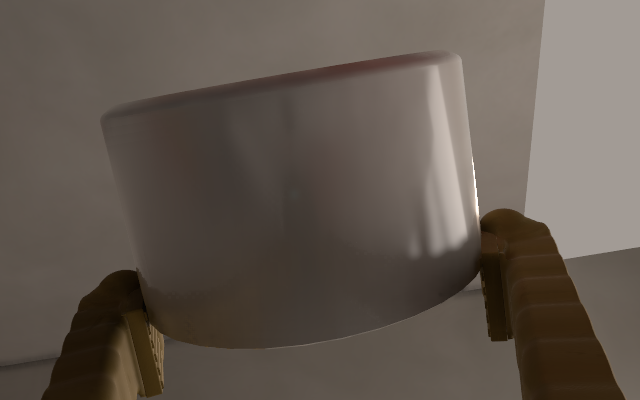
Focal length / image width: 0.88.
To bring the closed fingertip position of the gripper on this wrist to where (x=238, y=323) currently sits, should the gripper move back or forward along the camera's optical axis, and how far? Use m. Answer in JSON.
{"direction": "back", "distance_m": 0.068}

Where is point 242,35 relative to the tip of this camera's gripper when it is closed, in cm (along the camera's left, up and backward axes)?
(20.1, 46.3, -123.6)

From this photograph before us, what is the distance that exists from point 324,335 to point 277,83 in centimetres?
7.1

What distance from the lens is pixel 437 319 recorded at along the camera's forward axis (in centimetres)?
200.1

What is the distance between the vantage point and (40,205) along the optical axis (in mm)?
1712

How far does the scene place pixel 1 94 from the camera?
1.501 metres

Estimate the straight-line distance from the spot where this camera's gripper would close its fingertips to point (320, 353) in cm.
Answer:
178.9

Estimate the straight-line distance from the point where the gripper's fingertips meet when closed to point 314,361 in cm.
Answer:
177.2

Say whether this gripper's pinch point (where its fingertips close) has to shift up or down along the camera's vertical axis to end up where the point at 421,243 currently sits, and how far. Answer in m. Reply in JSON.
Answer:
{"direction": "up", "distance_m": 0.023}

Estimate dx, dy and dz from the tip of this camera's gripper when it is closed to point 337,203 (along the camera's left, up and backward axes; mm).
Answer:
(-6, 35, 77)

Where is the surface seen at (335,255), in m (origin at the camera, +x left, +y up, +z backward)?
(-0.004, -0.015, -0.156)

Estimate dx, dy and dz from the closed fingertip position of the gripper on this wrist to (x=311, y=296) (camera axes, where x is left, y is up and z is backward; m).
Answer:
(0.001, 0.009, 0.073)

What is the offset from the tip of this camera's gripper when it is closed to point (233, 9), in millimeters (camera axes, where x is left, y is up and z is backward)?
(218, 517, -1196)

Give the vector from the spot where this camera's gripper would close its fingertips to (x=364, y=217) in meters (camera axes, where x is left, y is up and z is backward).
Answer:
(-0.013, 0.031, 0.075)

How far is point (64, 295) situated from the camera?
192.9 cm

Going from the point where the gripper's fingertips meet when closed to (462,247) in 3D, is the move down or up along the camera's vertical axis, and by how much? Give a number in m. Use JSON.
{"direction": "up", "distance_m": 0.020}

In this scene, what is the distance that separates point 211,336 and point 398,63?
0.096 meters

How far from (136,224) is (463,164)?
0.106 m

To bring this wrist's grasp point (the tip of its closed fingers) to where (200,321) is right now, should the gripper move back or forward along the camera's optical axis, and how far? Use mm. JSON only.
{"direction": "back", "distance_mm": 63}

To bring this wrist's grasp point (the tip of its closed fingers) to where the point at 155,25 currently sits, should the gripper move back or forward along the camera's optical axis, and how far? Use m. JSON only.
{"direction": "forward", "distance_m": 1.201}
